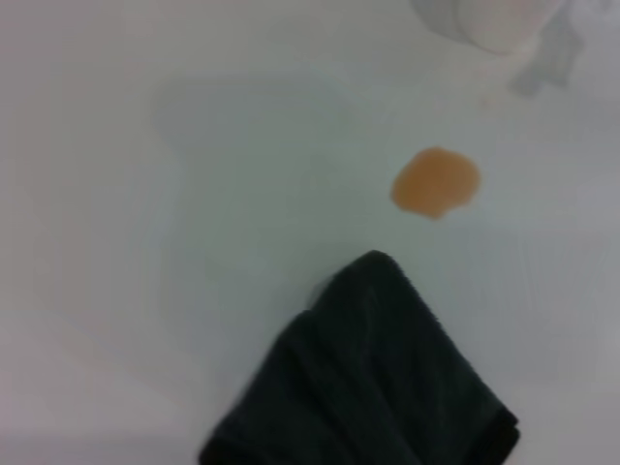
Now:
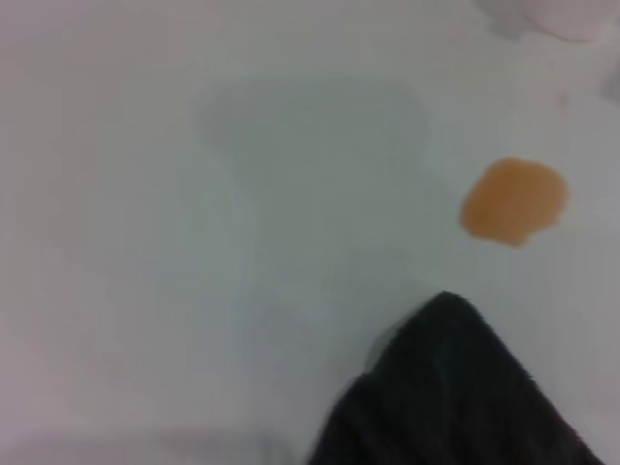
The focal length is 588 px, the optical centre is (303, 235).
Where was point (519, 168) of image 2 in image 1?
[443, 156]
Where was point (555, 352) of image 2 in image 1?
[462, 304]
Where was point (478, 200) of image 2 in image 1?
[407, 180]
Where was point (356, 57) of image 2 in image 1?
[310, 53]
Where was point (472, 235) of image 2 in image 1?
[401, 209]
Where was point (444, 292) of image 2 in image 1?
[373, 250]
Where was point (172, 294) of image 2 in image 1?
[145, 243]
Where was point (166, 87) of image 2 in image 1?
[142, 67]
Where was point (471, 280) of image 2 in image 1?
[398, 244]
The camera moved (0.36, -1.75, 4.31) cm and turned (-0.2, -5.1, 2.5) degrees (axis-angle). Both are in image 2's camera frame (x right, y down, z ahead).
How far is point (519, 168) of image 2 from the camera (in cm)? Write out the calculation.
Match in image 1: (443, 156)
Lens distortion: small
Corrected for the turn = (443, 156) rotated by (0.2, 5.1, -2.5) degrees = (496, 145)
Parallax in x = 496 − 519 = -23 px
Pixels from centre = 496 − 303 = 193 px
Depth = (focal length × move right − pixels from centre × move ahead) ÷ parallax = (588 × 0.36 − 193 × 4.31) ÷ (-23) = (211.68 − 831.83) ÷ (-23) = -620.15 ÷ (-23) = 27.0 cm
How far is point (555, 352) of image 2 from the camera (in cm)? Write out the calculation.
Match in image 1: (462, 304)
Lens distortion: small
Corrected for the turn = (462, 304) rotated by (0.2, 5.1, -2.5) degrees = (523, 296)
Parallax in y = 296 − 352 = -56 px
Pixels from centre = 296 − 235 = 61 px
Depth = (focal length × move down − pixels from centre × move ahead) ÷ parallax = (588 × (-1.75) − 61 × 4.31) ÷ (-56) = (-1029 − 262.91) ÷ (-56) = -1291.91 ÷ (-56) = 23.1 cm
